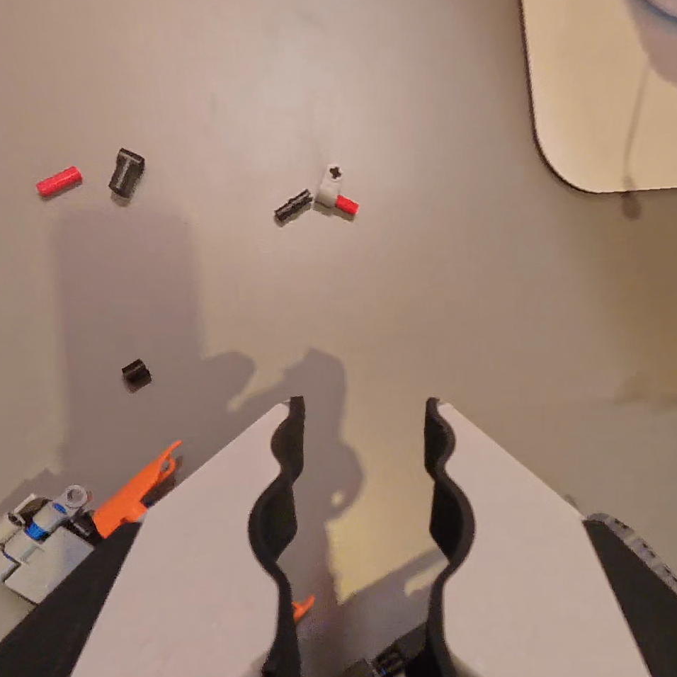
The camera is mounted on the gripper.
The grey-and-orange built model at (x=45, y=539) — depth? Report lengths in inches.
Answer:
7.0 inches.
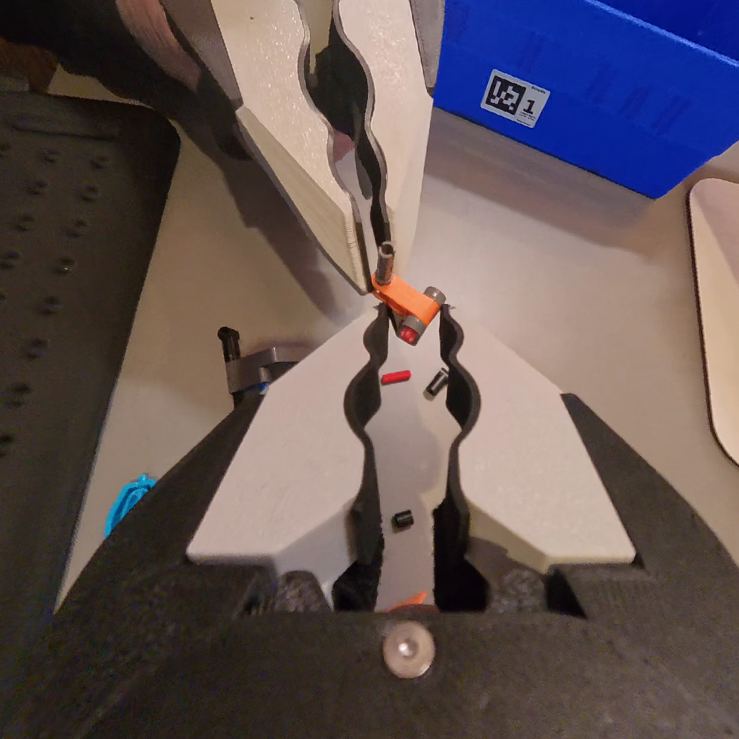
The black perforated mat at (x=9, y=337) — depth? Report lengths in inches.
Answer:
8.4 inches.
